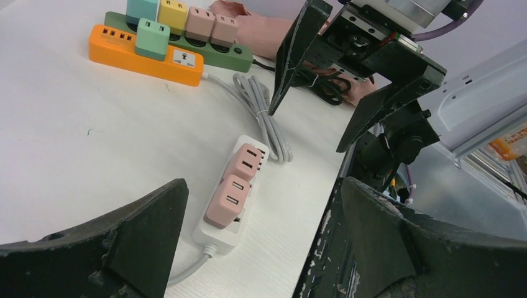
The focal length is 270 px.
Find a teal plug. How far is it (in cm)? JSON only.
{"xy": [152, 31], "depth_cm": 35.8}
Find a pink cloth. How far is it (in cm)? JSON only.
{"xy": [262, 31], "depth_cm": 55.7}
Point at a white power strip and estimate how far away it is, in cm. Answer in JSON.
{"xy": [207, 235], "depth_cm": 27.5}
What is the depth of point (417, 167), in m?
0.60
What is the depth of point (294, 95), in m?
0.55
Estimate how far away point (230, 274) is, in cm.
29.2
